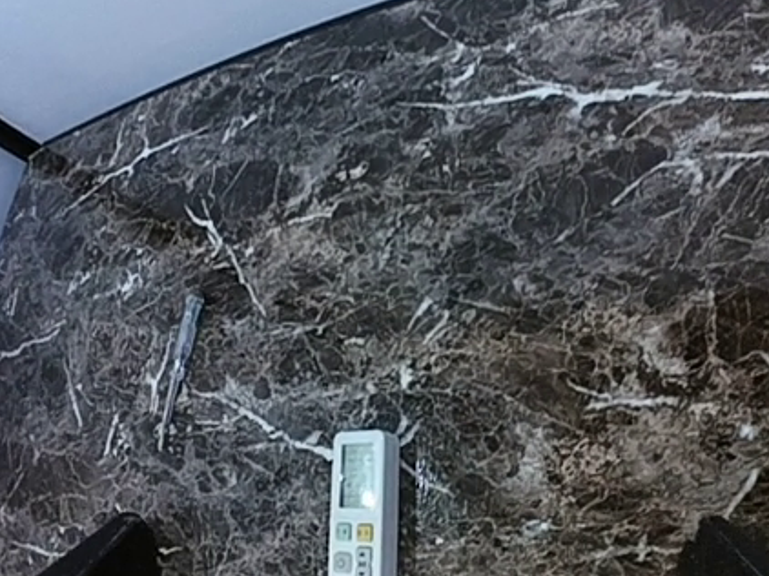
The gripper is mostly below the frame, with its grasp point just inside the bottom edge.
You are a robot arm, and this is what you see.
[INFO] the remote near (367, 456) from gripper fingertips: 259 mm
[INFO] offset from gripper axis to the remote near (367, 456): 31 mm left, 169 mm down
